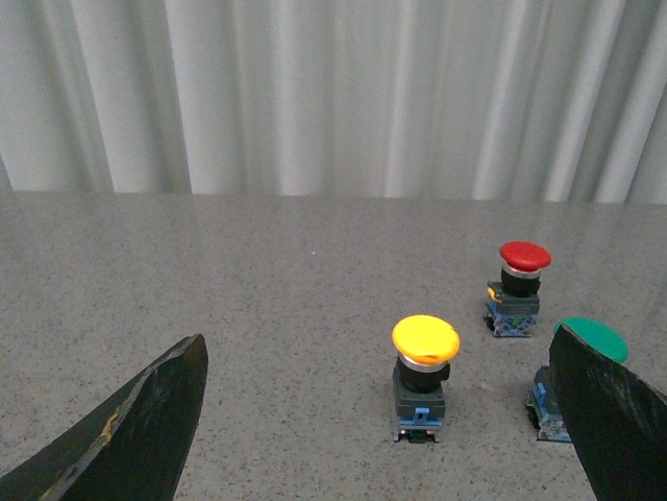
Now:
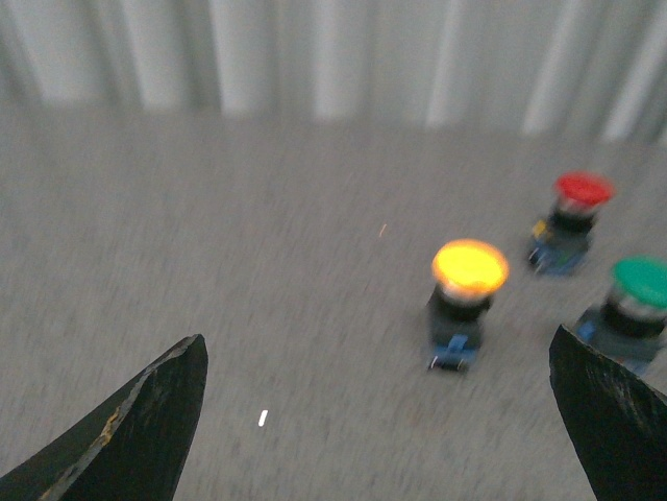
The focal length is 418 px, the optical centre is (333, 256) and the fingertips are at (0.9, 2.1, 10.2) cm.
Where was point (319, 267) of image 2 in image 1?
[287, 345]
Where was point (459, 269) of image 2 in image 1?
[415, 344]
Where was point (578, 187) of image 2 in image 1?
[521, 254]
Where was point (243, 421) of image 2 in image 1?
out of view
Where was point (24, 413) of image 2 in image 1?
out of view
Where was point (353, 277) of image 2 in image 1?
[321, 353]
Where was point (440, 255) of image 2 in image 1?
[398, 330]
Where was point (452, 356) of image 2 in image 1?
[418, 428]
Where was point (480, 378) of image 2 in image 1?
[447, 448]
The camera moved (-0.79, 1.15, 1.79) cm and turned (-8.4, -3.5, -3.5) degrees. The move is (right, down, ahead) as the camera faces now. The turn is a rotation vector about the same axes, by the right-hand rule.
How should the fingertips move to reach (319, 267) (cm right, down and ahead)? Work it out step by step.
Match in image 1: (287, 345)
Lens distortion: small
Without the rotation = (287, 345) rotated by (8.4, 3.5, 3.5) degrees = (310, 280)
Parallax in y = 280 − 267 = 13 px
Pixels from centre = 280 − 256 = 24 px
Depth = (focal length × move down − pixels from centre × move ahead) / parallax = (418 × 1.15 − 24 × 1.79) / 13 = (480.7 − 42.96) / 13 = 437.74 / 13 = 33.7 cm
Right of the camera = (x − centre x) × depth / focal length = (319 − 333) × 33.7 / 418 = -1.1 cm
Down from the camera = (y − centre y) × depth / focal length = (267 − 256) × 33.7 / 418 = 0.9 cm
From the fingertips = (right, down, depth) − fingertips = (-1.1, 0.9, 33.7) − (0.9, 2.1, 10.2) = (-2.0, -1.2, 23.5) cm
Between the fingers? no
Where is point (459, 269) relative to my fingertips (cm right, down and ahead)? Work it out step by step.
Match in image 1: (415, 344)
Lens distortion: small
Without the rotation = (415, 344) rotated by (8.4, 3.5, 3.5) degrees = (436, 288)
Parallax in x = 436 − 459 = -23 px
Pixels from centre = 436 − 333 = 103 px
Depth = (focal length × move right − pixels from centre × move ahead) / parallax = (418 × (-0.79) − 103 × 1.79) / (-23) = (-330.22 − 184.37) / (-23) = -514.59 / (-23) = 22.4 cm
Right of the camera = (x − centre x) × depth / focal length = (459 − 333) × 22.4 / 418 = 6.8 cm
Down from the camera = (y − centre y) × depth / focal length = (269 − 256) × 22.4 / 418 = 0.7 cm
From the fingertips = (right, down, depth) − fingertips = (6.8, 0.7, 22.4) − (0.9, 2.1, 10.2) = (5.9, -1.4, 12.2) cm
Between the fingers? no
